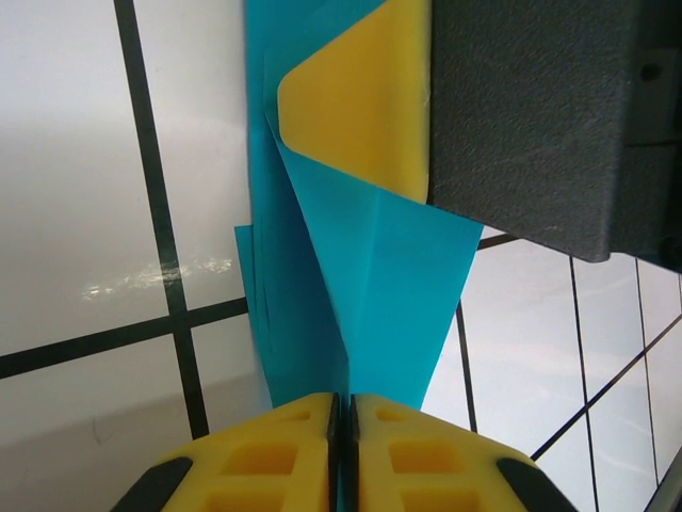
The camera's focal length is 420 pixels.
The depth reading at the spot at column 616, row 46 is 6.4 cm.
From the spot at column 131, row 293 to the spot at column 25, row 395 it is 2.5 cm.
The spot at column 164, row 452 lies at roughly 9.0 cm from the camera.
